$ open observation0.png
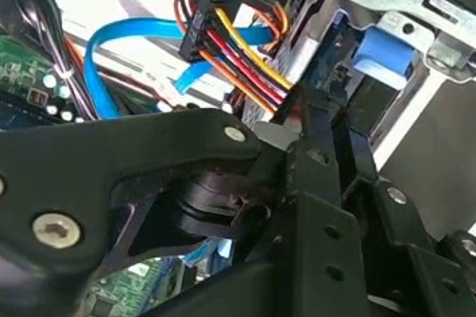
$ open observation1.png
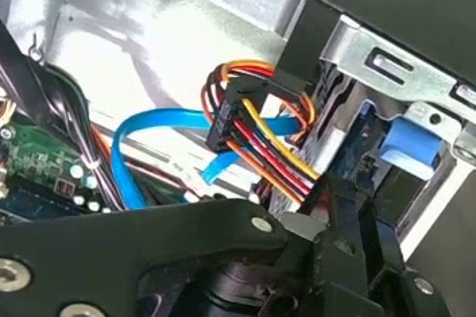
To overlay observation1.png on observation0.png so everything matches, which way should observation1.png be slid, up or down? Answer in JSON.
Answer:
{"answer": "up"}
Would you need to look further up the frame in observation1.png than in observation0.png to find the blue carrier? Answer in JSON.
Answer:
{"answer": "no"}
